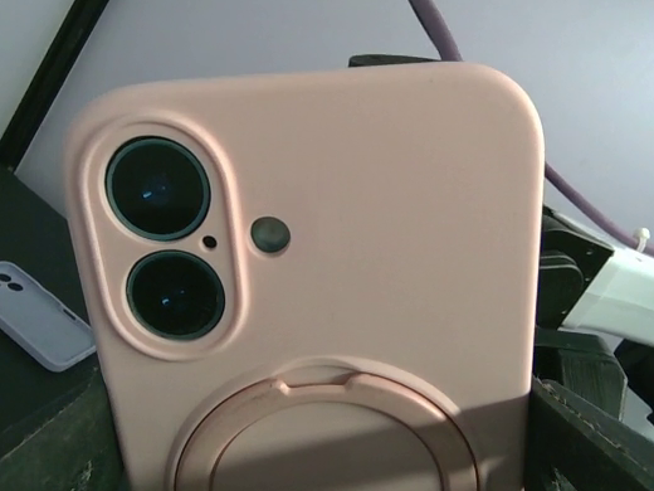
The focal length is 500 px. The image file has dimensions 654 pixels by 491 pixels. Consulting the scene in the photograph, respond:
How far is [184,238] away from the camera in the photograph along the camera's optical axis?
78mm

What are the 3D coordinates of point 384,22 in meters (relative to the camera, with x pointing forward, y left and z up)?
(0.663, -0.078, 0.303)

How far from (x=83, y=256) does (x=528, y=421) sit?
8.5 cm

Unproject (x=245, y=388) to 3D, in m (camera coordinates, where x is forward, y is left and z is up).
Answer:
(0.085, 0.014, -0.025)

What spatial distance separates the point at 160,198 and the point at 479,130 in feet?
0.167

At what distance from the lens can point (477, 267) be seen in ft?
0.267

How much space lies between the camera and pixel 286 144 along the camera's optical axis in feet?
0.249

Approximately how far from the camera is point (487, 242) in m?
0.080

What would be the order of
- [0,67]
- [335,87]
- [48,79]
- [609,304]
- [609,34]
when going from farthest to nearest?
[48,79]
[0,67]
[609,34]
[609,304]
[335,87]

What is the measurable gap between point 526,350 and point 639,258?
263mm

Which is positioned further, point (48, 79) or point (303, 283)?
point (48, 79)

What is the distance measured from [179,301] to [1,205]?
0.711 metres

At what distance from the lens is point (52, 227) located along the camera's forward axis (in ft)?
2.262

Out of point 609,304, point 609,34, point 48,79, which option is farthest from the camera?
point 48,79

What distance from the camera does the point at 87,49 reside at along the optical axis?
0.749 m

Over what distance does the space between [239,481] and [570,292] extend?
210mm

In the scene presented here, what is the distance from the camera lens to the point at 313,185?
0.077 metres

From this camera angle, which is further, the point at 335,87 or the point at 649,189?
the point at 649,189

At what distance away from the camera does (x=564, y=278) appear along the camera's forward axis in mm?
241

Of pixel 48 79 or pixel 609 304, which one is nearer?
pixel 609 304

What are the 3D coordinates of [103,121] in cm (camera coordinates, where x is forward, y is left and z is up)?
(7.3, 3.4, 1.9)

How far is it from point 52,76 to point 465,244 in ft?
2.757

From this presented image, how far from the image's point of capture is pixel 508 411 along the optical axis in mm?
88
